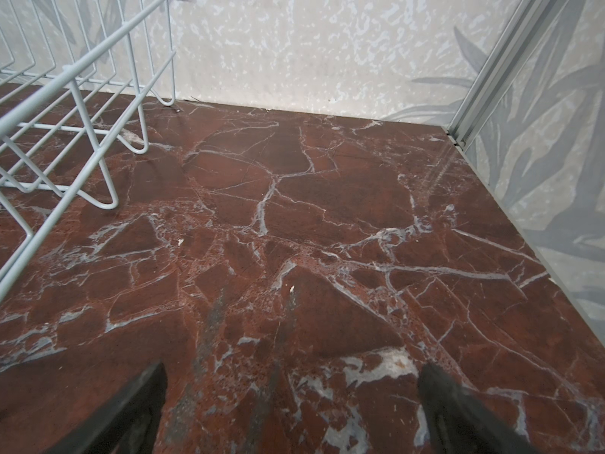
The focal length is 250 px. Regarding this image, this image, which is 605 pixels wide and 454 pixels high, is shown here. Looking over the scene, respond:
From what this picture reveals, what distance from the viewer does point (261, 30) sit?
354mm

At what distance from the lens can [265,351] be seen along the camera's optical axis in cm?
17.0

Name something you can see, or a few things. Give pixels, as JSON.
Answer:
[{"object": "white wire dish rack", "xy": [32, 118]}]

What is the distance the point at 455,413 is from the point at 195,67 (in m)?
0.455

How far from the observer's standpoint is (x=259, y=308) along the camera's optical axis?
0.188 metres

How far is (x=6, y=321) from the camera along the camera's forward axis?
0.155 metres

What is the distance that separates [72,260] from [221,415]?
15.9 centimetres

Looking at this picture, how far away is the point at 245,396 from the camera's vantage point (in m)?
0.152

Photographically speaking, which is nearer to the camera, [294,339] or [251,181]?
[294,339]

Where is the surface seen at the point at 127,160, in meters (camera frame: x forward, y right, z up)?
(0.265, -0.190, 0.067)

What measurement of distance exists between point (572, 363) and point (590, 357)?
0.76 inches

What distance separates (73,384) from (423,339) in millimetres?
230

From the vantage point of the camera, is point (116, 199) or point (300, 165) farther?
point (300, 165)

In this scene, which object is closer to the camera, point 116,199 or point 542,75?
point 116,199

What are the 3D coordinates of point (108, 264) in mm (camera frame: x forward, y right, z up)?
(190, -151, -27)

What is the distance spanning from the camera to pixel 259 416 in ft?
0.484

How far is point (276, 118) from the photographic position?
36.7cm

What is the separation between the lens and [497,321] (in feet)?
0.701
